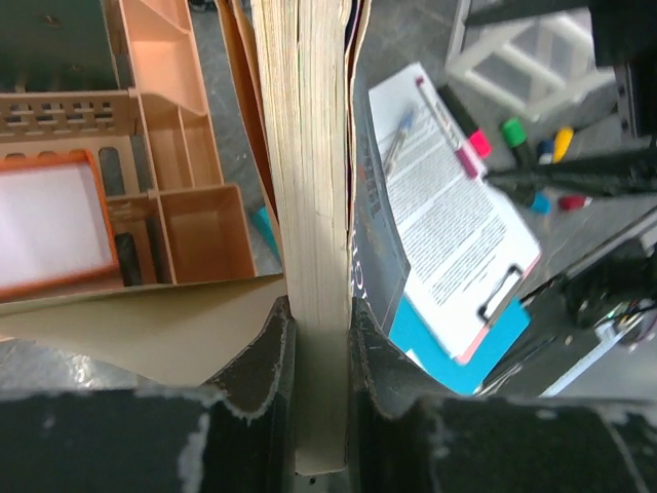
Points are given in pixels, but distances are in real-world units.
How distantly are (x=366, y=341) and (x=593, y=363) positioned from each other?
25.64 inches

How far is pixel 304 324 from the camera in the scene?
11.4 centimetres

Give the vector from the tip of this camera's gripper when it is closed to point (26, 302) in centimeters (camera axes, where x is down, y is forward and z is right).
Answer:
(0.0, 0.1, -10.2)

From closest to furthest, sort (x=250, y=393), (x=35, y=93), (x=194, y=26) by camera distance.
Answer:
(x=250, y=393) < (x=35, y=93) < (x=194, y=26)

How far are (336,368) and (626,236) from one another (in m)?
0.730

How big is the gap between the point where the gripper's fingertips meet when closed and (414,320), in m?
0.365

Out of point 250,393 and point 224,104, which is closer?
point 250,393

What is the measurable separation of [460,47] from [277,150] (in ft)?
1.937

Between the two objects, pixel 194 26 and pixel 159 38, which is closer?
pixel 159 38

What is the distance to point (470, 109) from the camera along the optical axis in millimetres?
594

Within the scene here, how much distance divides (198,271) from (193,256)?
0.050 feet

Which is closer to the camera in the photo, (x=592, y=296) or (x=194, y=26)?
(x=194, y=26)

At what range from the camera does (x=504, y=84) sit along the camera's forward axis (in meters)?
0.626

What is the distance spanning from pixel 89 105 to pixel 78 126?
40 mm

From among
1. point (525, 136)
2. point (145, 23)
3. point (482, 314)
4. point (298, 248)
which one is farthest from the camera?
point (525, 136)

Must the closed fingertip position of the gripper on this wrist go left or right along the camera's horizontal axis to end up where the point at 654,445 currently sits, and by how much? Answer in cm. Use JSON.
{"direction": "right", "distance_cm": 2.5}

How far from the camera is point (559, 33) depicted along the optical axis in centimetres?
49.3

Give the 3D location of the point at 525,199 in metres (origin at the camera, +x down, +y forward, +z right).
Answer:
(-0.063, 0.592, 0.263)

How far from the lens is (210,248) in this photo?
1.393 ft

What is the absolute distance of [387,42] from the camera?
553 millimetres

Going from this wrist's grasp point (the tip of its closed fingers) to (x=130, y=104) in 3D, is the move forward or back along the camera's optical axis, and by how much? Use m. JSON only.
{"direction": "forward", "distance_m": 0.201}

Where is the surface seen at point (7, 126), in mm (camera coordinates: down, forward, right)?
(-94, 348, -253)

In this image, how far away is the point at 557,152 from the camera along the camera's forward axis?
635 millimetres

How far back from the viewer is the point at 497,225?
574 mm

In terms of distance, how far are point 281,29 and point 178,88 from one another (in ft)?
1.189

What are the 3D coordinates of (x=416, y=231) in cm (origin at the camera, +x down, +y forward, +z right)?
(-1.7, 51.5, 10.2)

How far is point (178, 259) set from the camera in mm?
412
